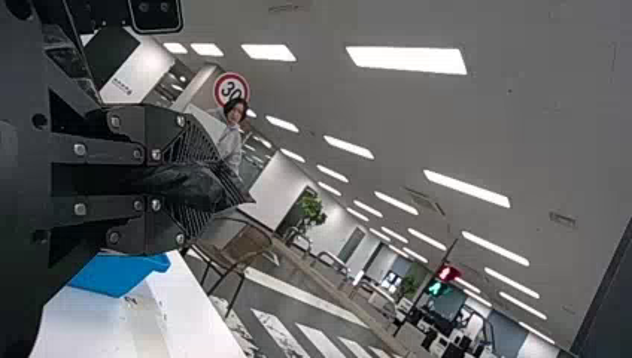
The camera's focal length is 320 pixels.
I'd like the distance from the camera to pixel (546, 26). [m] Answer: 1.924 m
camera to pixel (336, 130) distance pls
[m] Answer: 5.676 m
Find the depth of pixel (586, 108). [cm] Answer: 224.7 cm
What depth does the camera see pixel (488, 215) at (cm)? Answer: 490.1 cm
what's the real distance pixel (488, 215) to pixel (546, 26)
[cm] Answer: 353.5 cm
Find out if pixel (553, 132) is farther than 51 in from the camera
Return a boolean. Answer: True
